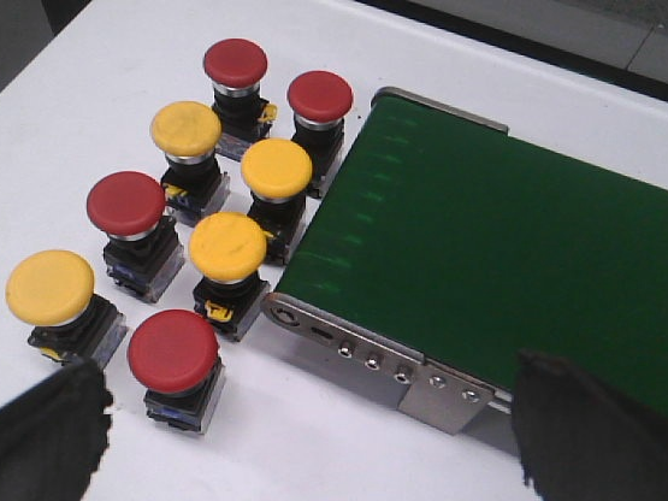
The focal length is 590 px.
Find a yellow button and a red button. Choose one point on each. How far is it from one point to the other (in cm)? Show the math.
Yellow button: at (48, 289), depth: about 26.7 cm
Red button: at (173, 346), depth: about 25.8 cm
Gap in the image plane: about 6.3 cm
Depth gap = 26.7 - 25.8 = 0.9 cm
Straight-line distance = sqrt(gap in the image plane^2 + depth gap^2) = sqrt(6.3^2 + 0.9^2) = 6.4 cm
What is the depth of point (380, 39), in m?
0.480
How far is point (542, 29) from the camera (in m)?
0.466
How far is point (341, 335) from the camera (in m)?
0.276
